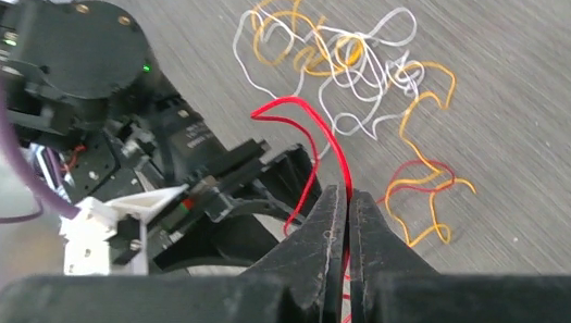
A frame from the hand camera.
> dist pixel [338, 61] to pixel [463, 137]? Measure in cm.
17.2 cm
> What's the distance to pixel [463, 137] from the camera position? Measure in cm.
43.5 cm
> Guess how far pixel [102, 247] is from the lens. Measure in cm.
26.5 cm
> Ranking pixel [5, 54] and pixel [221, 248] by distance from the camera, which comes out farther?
Pixel [221, 248]
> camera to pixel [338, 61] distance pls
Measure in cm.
53.0 cm
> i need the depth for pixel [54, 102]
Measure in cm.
32.8 cm
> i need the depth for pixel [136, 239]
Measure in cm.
27.5 cm
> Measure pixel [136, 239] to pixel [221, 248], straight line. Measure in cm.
10.4 cm
